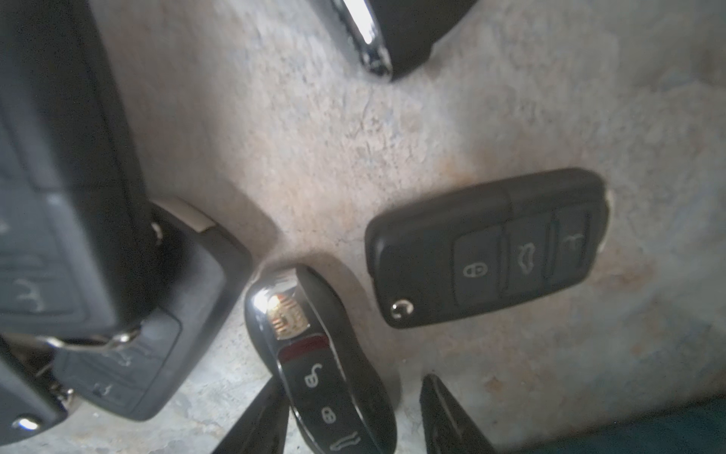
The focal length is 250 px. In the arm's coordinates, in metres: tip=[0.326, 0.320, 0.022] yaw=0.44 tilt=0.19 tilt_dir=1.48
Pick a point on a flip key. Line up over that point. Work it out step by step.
Flip key: at (487, 247)
Going straight down, the gripper lands at: (355, 382)
Error right in the picture ≈ 0.033 m
Error up in the picture ≈ 0.054 m
Picture right, in the arm's axes = (cos(yaw), sin(yaw)) = (cos(0.44), sin(0.44)) = (0.905, 0.426)
Picture up, in the arm's axes = (-sin(yaw), cos(yaw)) = (-0.426, 0.905)
Move = error right × picture right + error up × picture up = 0.033 × (0.905, 0.426) + 0.054 × (-0.426, 0.905) = (0.007, 0.063) m
Goal = tip + move = (0.326, 0.320) + (0.007, 0.063) = (0.333, 0.383) m
Length of the move = √(0.007² + 0.063²) = 0.063 m
Lined up to begin with (within 0.02 m)? 0.063 ≥ 0.02, so no
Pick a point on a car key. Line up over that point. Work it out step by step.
Car key: at (321, 353)
Going straight down, the gripper lands at: (355, 382)
Error right in the picture ≈ -0.011 m
Error up in the picture ≈ 0.023 m
Picture right, in the arm's axes = (cos(yaw), sin(yaw)) = (cos(0.44), sin(0.44)) = (0.905, 0.426)
Picture up, in the arm's axes = (-sin(yaw), cos(yaw)) = (-0.426, 0.905)
Move = error right × picture right + error up × picture up = -0.011 × (0.905, 0.426) + 0.023 × (-0.426, 0.905) = (-0.020, 0.016) m
Goal = tip + move = (0.326, 0.320) + (-0.020, 0.016) = (0.306, 0.336) m
Length of the move = √((-0.020)² + 0.016²) = 0.026 m
Lined up to begin with (within 0.02 m)? 0.026 ≥ 0.02, so no
